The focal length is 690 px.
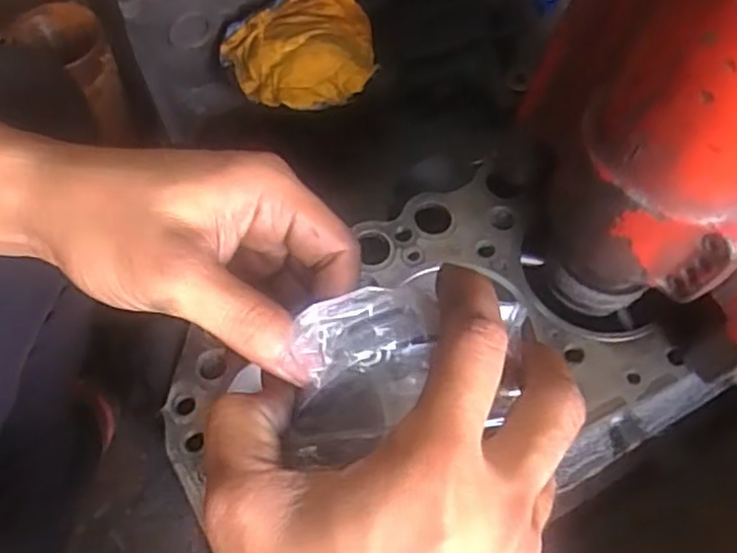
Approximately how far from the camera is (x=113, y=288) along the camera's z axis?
0.23 m

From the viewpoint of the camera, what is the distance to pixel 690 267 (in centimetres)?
34.1

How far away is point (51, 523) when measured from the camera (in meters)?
0.65

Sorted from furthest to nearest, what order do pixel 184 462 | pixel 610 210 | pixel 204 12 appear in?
pixel 204 12
pixel 184 462
pixel 610 210

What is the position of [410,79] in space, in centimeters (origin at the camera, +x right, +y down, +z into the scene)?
(4.9, -24.1, 82.4)

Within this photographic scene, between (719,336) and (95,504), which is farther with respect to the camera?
(95,504)

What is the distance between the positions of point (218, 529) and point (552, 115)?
285 millimetres

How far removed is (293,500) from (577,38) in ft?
0.85

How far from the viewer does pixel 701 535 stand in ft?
2.23

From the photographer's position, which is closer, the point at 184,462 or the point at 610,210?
the point at 610,210

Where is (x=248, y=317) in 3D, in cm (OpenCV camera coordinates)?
(-4.0, 1.3, 22.7)

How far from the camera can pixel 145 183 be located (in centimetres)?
23.0

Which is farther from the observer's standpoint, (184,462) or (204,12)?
(204,12)

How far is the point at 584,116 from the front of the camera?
13.79 inches

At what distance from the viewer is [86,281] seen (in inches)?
9.10

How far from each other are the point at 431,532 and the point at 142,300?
0.12 meters

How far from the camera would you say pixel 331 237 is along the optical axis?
0.25 metres

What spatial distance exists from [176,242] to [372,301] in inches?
2.69

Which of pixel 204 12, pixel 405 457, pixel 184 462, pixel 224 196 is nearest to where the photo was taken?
pixel 405 457

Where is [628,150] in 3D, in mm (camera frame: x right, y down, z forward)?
(114, -57, 310)

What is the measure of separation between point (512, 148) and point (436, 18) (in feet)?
1.20

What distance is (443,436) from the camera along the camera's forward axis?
20.9 cm

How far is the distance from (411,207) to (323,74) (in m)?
0.23
